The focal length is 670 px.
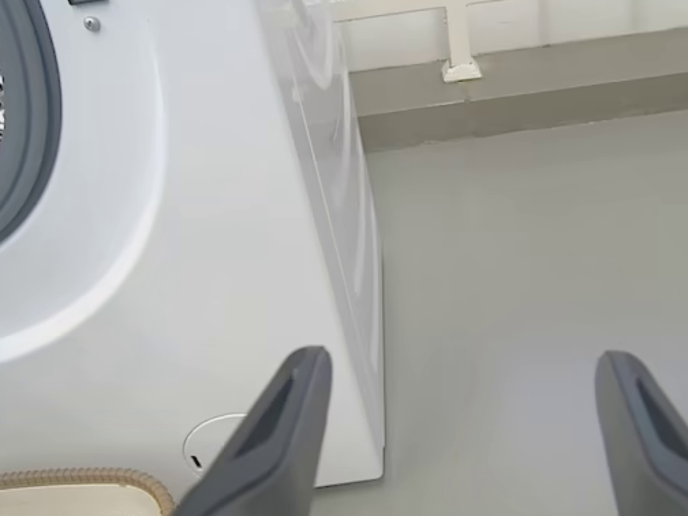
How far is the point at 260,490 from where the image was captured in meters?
0.07

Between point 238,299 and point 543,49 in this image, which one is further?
point 543,49

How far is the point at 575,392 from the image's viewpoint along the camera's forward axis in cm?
65.9

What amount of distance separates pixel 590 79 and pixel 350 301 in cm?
83.3

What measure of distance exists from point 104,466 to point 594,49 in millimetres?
1115

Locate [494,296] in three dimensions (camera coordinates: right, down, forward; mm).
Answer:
(184, 48, 812)

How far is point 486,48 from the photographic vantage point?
1.33 meters

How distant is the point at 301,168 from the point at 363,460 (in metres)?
0.28

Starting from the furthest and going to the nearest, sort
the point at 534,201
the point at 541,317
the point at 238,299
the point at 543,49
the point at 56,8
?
the point at 543,49 > the point at 534,201 > the point at 541,317 > the point at 238,299 > the point at 56,8

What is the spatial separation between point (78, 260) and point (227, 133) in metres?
0.16

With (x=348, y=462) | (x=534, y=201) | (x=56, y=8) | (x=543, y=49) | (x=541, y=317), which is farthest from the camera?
(x=543, y=49)

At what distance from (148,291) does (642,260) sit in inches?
23.79

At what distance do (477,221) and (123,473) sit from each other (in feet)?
1.97

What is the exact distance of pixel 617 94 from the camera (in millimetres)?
1140

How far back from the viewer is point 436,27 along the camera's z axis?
1.25m

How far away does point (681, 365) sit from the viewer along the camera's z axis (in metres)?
0.66

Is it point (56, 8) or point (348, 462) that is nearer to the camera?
point (56, 8)

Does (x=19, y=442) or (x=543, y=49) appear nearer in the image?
(x=19, y=442)

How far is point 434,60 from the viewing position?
1.29 metres

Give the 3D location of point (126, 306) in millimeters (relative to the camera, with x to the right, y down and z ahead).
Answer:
(-148, 34, 493)

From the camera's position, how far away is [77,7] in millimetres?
396

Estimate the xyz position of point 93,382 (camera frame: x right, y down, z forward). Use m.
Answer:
(-0.185, 0.094, 0.538)

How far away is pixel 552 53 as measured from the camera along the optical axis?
50.63 inches
